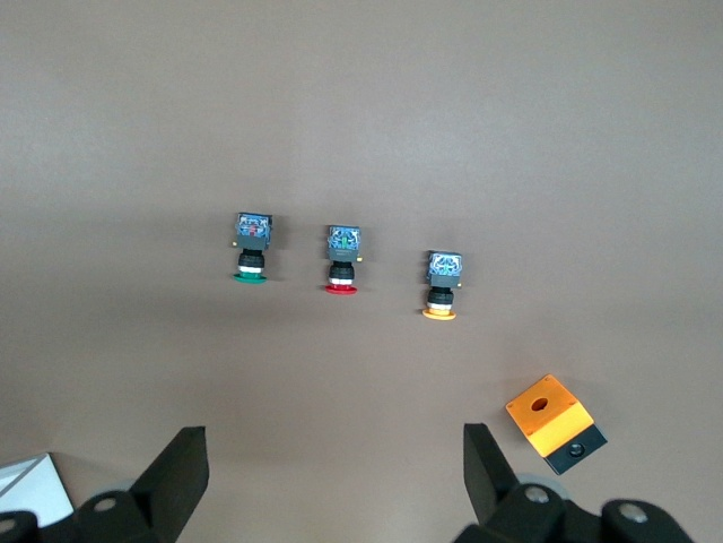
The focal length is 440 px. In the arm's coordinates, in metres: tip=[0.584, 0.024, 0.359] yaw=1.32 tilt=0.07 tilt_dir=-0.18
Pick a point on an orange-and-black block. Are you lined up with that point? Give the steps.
Orange-and-black block: at (555, 422)
Where the gripper would land: (350, 271)
Gap right in the image: about 0.226 m
Gap up in the image: about -0.169 m
Image right, in the arm's axes = (cos(yaw), sin(yaw)) = (cos(1.32), sin(1.32)) = (0.248, 0.969)
Image up, in the arm's axes = (-sin(yaw), cos(yaw)) = (-0.969, 0.248)
Move = gap right * image right + gap up * image up = 0.226 * (0.248, 0.969) + (-0.169) * (-0.969, 0.248) = (0.220, 0.177) m
New position = tip + move = (0.584, 0.024) + (0.220, 0.177) = (0.804, 0.201) m
Distance to move = sqrt(0.220^2 + 0.177^2) = 0.282 m
Lined up (within 0.02 m)? 0.282 >= 0.02, so no
